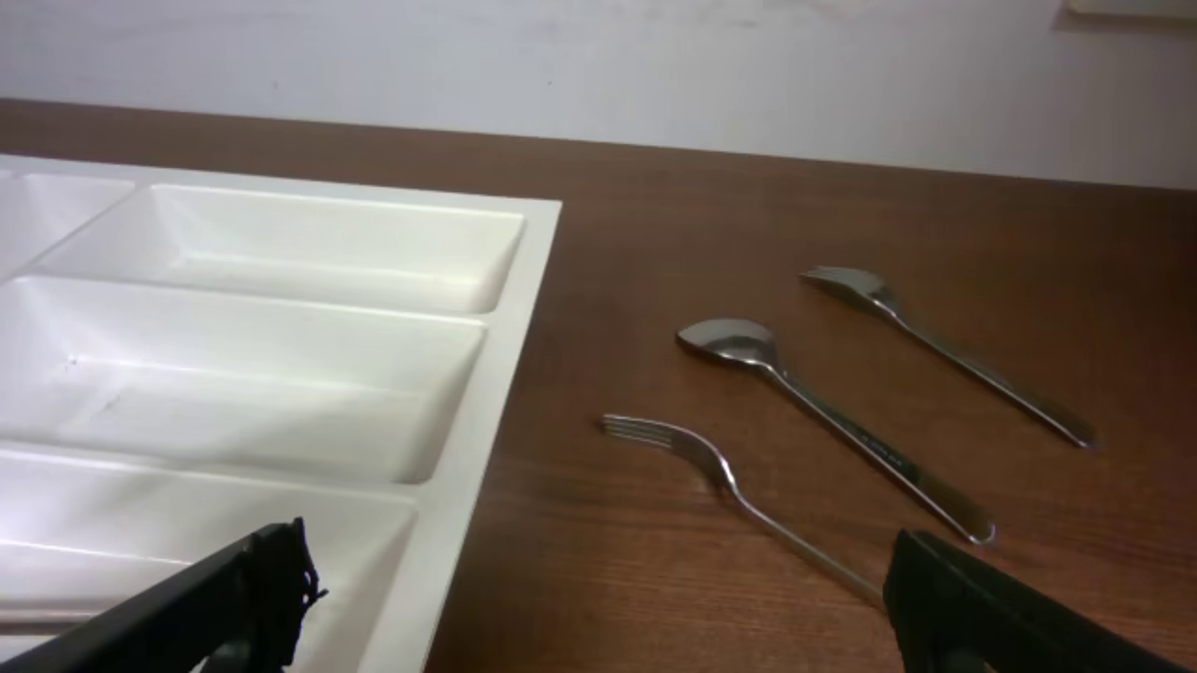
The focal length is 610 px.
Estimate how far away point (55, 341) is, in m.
0.319
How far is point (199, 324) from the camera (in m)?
0.311
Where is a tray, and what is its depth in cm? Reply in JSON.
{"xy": [264, 326], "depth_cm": 30.8}
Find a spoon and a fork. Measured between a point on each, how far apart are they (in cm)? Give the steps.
Spoon: pixel (730, 339), depth ≈ 35.5 cm
Fork: pixel (857, 286), depth ≈ 39.9 cm
Difference across the image ≈ 10.0 cm
Depth difference = 39.9 - 35.5 = 4.4 cm
Straight-line distance = sqrt(difference across the image^2 + depth difference^2) = sqrt(10.0^2 + 4.4^2) = 10.9 cm
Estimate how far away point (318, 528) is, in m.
0.227
